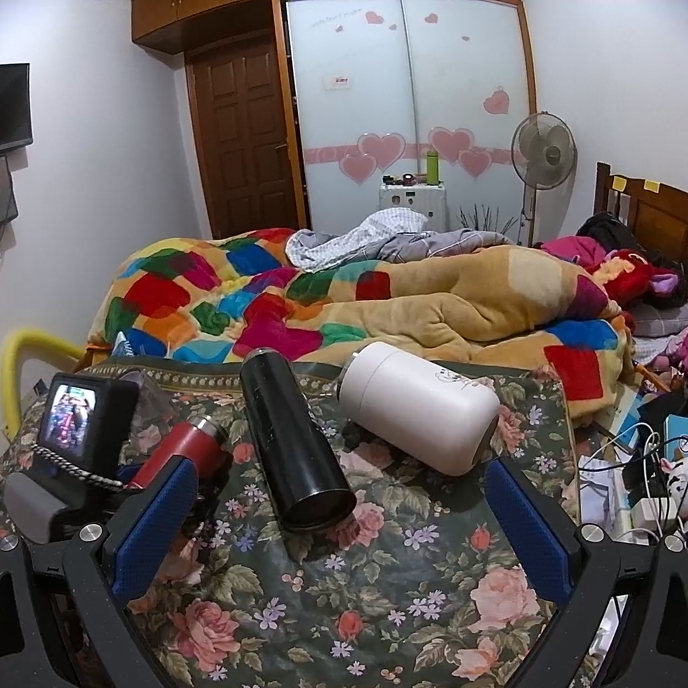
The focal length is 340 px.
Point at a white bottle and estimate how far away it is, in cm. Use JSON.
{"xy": [420, 407], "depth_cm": 26.1}
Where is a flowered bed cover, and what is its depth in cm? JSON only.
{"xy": [411, 608], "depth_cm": 19.7}
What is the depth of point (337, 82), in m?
1.489
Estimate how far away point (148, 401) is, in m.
0.328
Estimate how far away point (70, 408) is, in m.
0.171
